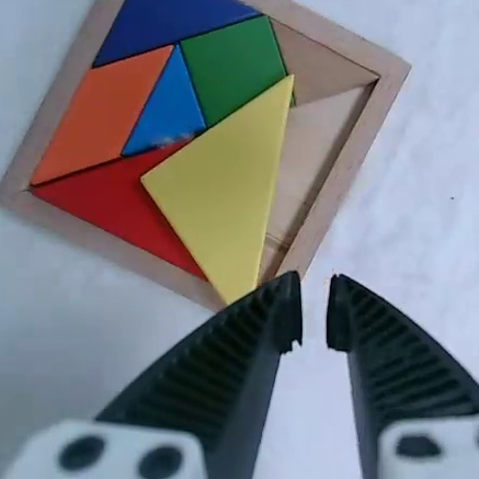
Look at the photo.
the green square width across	35 millimeters
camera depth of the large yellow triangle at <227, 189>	192 millimeters
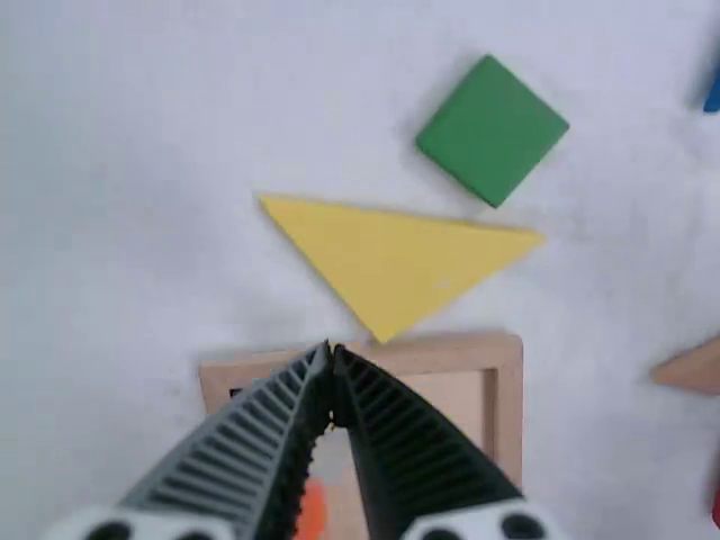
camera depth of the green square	156 millimeters
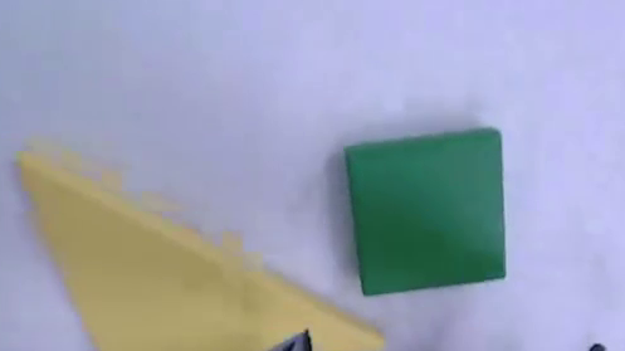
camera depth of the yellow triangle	139 millimeters
